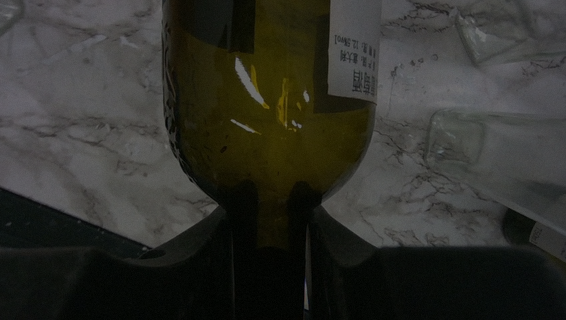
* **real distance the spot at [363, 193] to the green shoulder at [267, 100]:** 0.21 meters.
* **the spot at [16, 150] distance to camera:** 0.27 meters.
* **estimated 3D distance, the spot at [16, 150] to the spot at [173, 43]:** 0.28 meters.
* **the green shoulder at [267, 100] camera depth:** 0.09 meters.
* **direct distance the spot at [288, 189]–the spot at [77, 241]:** 0.29 meters.
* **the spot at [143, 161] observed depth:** 0.27 meters.
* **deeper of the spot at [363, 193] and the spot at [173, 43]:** The spot at [363, 193].
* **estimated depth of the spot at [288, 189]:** 0.10 meters.
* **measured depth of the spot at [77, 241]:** 0.29 meters.
